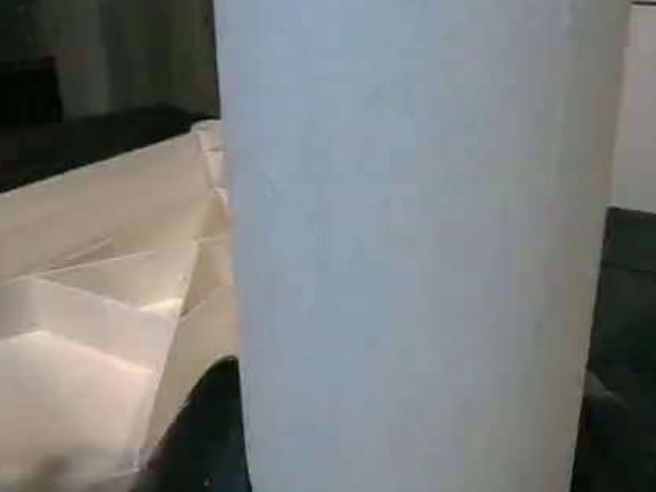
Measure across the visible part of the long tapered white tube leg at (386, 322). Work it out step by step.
Real size ≈ 3.8 cm
Edge pixels: (241, 322), (589, 322)
Apparent size = 589 - 241 = 348 px
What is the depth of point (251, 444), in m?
0.074
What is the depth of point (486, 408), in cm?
6.3
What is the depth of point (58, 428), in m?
0.247
